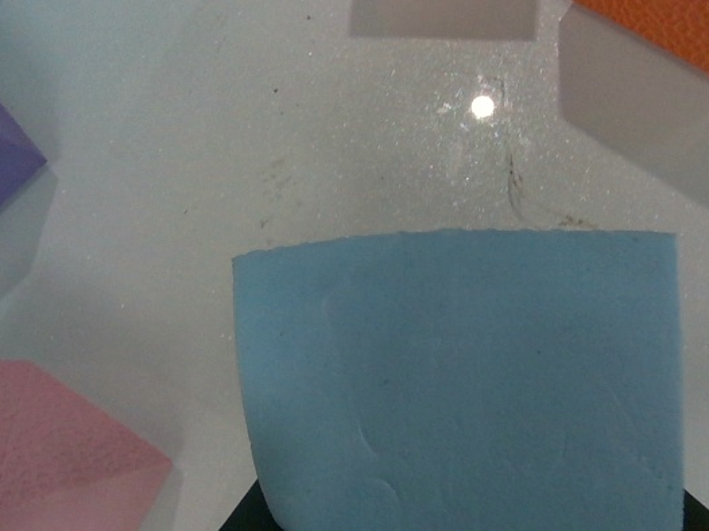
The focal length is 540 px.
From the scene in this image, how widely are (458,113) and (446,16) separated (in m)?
0.034

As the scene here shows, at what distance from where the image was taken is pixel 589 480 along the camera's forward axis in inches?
2.42

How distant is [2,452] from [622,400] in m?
0.127

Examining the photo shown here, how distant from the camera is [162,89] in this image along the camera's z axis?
0.194 metres

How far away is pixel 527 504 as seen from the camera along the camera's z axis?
0.202 feet

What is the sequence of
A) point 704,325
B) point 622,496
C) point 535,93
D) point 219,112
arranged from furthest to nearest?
point 219,112
point 535,93
point 704,325
point 622,496

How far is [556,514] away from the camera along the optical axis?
6.1 centimetres

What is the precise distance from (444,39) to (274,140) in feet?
0.210

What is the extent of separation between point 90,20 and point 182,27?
38 mm

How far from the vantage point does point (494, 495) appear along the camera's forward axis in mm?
62

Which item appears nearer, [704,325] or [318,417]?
[318,417]

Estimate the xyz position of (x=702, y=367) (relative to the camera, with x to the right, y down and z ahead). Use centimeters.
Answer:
(9.5, 2.8, 14.0)

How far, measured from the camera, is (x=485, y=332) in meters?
0.065

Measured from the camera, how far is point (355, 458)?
65 mm

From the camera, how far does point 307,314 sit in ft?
0.227

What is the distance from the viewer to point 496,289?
6.6cm

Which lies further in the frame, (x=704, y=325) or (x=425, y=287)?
(x=704, y=325)

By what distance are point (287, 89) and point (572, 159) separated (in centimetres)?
9.5

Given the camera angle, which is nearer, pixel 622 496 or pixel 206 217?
pixel 622 496

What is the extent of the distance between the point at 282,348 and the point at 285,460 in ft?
0.046

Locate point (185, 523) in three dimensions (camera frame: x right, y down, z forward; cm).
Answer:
(-5.1, 7.8, 16.1)

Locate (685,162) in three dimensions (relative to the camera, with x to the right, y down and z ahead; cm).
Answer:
(9.5, -3.0, 15.1)

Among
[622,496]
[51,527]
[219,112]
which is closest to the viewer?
[622,496]
